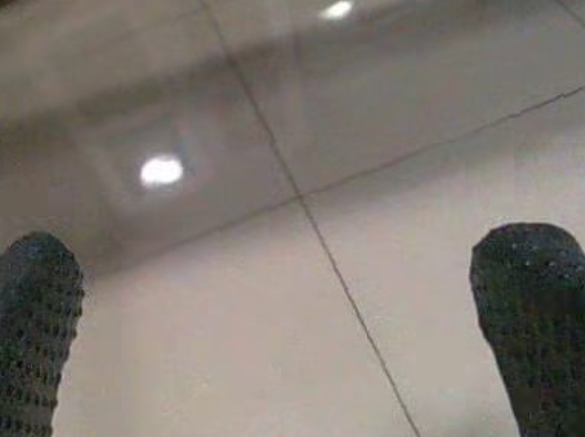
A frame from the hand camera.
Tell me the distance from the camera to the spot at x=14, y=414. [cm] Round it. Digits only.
7
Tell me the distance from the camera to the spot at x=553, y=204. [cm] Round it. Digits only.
87
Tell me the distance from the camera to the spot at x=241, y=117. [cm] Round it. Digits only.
104
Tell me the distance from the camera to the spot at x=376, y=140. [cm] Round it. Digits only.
97
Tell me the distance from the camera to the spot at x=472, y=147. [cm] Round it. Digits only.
94
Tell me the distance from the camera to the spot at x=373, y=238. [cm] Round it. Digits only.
88
